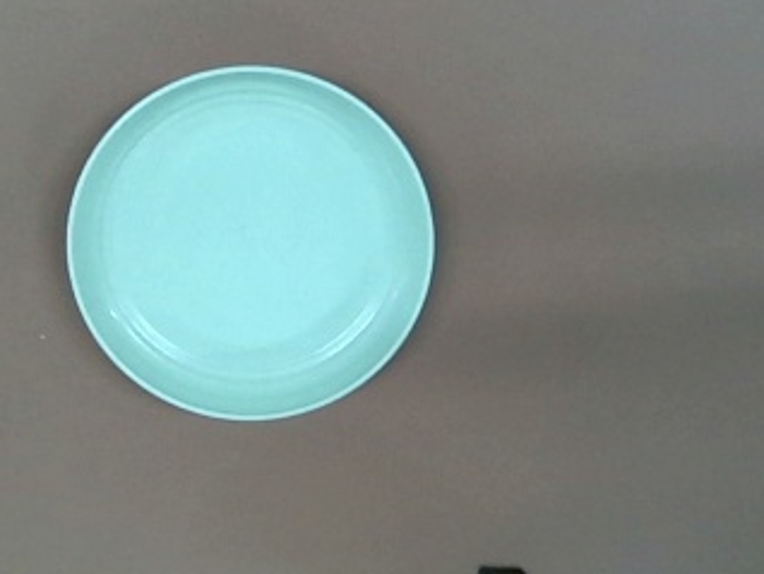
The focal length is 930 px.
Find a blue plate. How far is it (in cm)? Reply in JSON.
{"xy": [253, 210], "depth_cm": 51.9}
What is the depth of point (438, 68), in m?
0.506
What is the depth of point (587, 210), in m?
0.527
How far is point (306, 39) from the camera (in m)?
0.501
